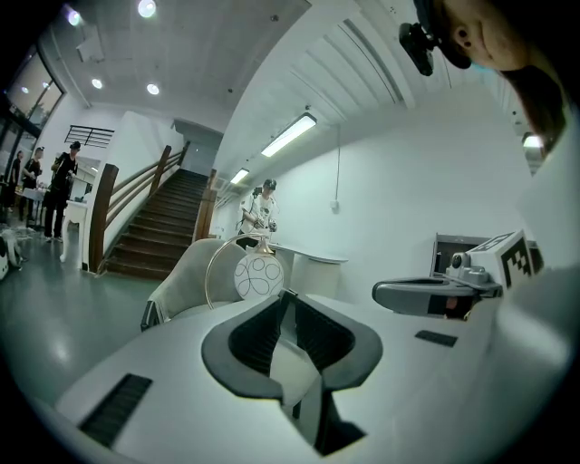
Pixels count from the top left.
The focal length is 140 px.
How far from the camera would you say the lamp near x=259, y=277 is (centimeters)? Format: JSON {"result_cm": 29.6}
Distance from camera to the point at x=173, y=169 minus distance to the chair near x=184, y=277: what is it (centimeters)? Format: JSON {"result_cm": 280.6}
how far away is the point at x=382, y=178 from the camera in this shot
I need it in centimeters. Format: JSON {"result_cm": 114.5}
In this picture, how far from the camera is the point at x=233, y=284 (centimeters)? Format: JSON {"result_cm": 55.6}
how far away is the point at x=357, y=224 from the camera in this shot
I need it in centimeters. Format: JSON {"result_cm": 131.0}
Depth of the point at x=369, y=141 from the viewer (centimeters)? Format: JSON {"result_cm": 128.7}
